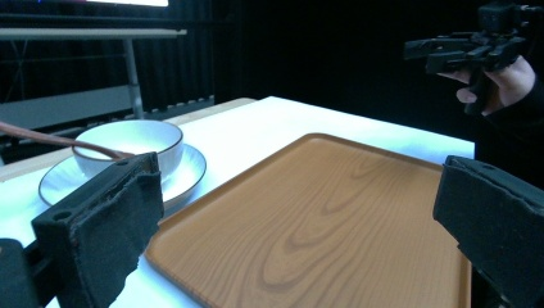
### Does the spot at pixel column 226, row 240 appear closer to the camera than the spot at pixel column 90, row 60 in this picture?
Yes.

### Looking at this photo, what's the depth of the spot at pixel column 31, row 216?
29.7 cm.

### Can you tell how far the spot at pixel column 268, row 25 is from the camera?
148.0 cm.

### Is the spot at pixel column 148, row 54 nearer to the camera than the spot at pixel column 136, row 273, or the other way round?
The spot at pixel column 136, row 273.

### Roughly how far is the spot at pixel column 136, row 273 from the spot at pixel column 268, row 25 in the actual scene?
147.8 cm.

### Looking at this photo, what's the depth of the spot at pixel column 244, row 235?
28.3 cm.

